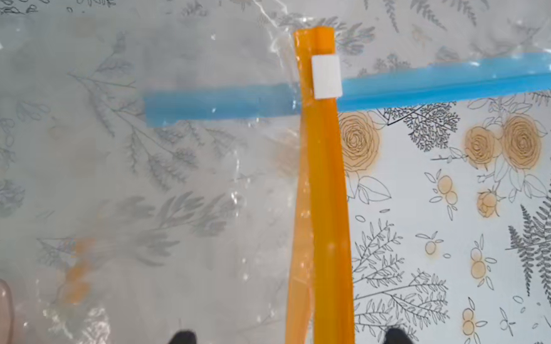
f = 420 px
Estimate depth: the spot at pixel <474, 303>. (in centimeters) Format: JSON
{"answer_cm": 30.8}
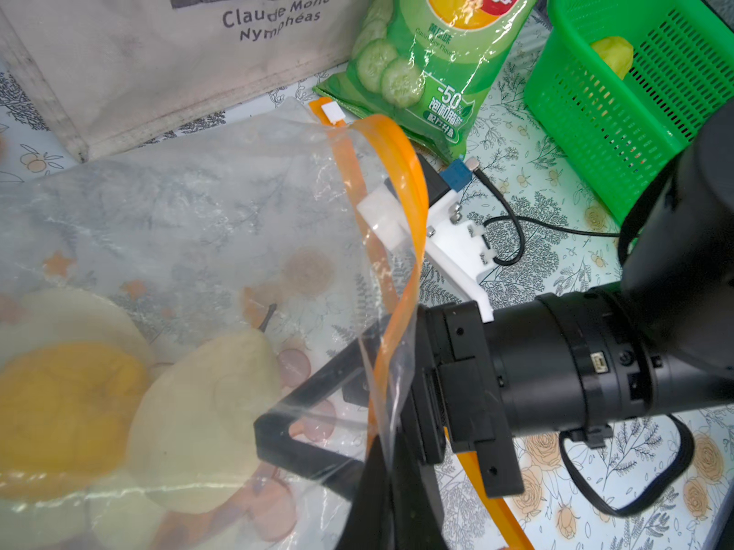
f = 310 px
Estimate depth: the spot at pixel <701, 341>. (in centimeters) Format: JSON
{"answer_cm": 8.5}
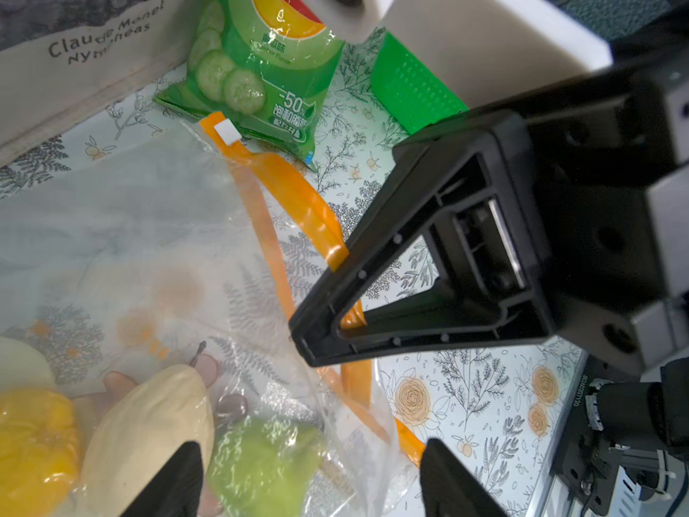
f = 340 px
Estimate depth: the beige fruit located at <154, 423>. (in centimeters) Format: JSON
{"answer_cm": 19.6}
